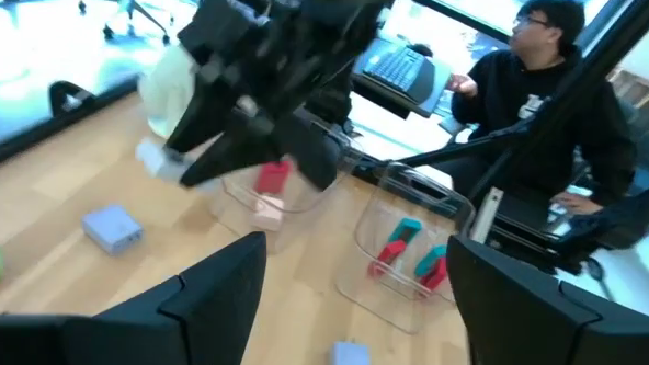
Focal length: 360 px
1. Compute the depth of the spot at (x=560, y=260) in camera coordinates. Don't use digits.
seventy-six centimetres
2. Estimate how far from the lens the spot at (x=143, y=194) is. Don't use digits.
fifty-two centimetres
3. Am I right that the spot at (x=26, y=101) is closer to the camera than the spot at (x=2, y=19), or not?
yes
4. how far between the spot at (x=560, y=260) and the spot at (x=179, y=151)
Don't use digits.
eighty-one centimetres
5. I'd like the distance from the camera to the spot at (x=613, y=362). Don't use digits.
five centimetres
